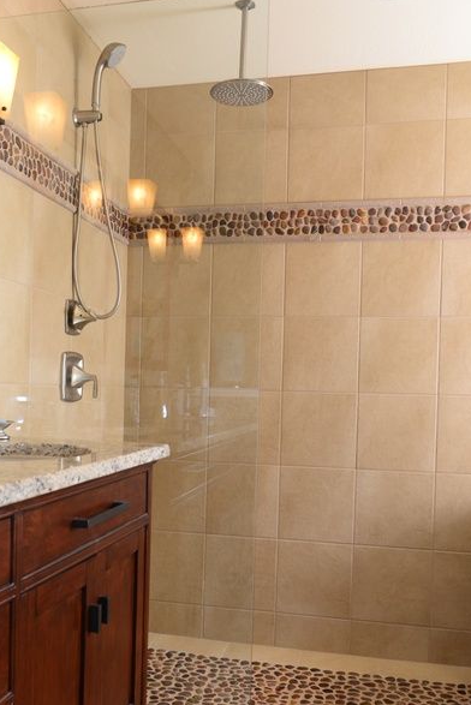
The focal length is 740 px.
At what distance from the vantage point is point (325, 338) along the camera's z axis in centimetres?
314

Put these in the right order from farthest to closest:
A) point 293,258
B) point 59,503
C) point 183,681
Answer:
point 293,258, point 183,681, point 59,503

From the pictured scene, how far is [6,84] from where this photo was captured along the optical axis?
201 cm

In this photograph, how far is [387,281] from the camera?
3.11m

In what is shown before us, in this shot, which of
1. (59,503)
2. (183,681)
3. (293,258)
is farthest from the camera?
(293,258)

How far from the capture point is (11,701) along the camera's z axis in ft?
3.92

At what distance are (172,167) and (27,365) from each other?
706mm

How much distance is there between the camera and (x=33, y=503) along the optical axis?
1249mm

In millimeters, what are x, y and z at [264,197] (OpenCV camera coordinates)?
(125, -665, 3231)

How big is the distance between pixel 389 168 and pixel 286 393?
1.02 meters

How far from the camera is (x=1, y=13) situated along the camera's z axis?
222 cm

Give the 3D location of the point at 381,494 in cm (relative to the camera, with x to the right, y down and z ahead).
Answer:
(61, 59, 308)

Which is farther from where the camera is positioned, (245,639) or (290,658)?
(290,658)

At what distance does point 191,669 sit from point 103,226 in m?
1.28

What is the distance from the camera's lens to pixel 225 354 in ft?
6.89

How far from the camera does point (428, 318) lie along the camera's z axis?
121 inches

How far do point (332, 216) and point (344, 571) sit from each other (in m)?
1.49

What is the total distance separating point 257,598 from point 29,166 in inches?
79.0

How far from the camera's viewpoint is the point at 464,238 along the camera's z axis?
10.0 ft

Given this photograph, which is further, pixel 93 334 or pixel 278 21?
pixel 278 21

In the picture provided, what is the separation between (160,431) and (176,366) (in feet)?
0.63

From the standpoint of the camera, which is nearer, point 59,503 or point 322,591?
point 59,503

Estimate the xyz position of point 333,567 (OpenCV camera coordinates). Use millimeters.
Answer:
(414, 910, 3097)
